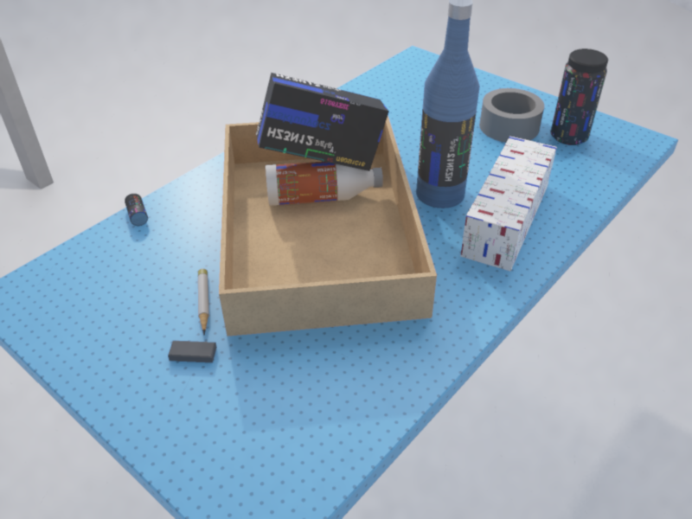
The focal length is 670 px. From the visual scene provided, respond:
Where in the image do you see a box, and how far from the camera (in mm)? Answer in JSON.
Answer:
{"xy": [321, 122], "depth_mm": 951}

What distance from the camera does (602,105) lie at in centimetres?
269.2

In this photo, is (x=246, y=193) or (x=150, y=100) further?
(x=150, y=100)

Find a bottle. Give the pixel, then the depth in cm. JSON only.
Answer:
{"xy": [317, 182], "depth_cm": 99.3}

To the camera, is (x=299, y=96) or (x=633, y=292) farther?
(x=633, y=292)

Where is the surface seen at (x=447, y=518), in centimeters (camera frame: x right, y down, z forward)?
(21.6, 55.1, 143.4)

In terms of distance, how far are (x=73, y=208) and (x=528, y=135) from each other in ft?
5.333

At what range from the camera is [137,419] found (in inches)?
29.60

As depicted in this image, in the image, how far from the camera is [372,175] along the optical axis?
101.7 cm

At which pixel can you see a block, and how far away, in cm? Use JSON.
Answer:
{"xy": [192, 351], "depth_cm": 80.8}

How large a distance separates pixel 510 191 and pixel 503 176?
1.46 inches

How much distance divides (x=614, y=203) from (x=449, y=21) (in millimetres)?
393

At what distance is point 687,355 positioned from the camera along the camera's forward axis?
175.5 cm

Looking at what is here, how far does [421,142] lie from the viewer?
0.981 meters

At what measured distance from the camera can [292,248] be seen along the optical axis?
3.140 feet

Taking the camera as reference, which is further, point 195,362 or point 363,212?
point 363,212

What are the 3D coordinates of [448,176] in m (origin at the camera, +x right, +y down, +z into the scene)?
(0.150, -0.121, 0.988)

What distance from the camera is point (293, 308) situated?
0.821 m

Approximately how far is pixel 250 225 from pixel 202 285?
0.145 meters

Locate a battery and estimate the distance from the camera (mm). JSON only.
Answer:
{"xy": [136, 209], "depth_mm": 989}

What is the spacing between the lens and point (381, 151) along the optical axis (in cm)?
113.0
